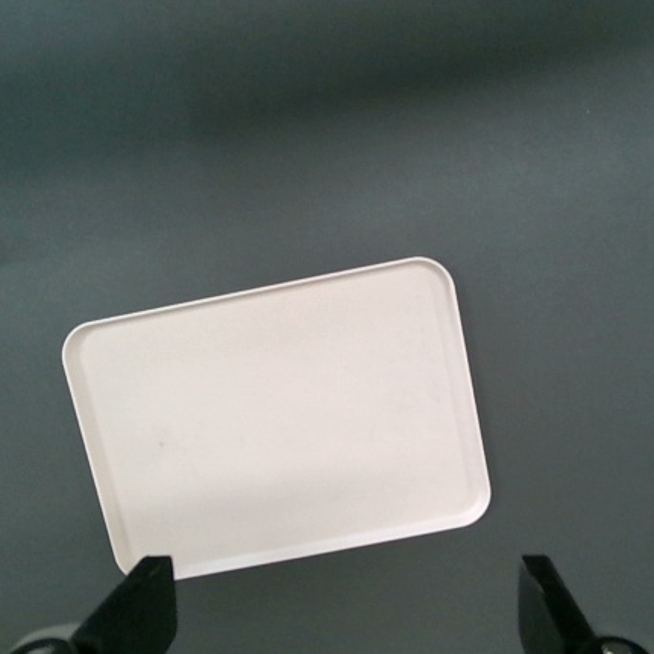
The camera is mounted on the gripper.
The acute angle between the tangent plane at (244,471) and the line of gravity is 90 deg.
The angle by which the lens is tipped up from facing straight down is 5 deg.
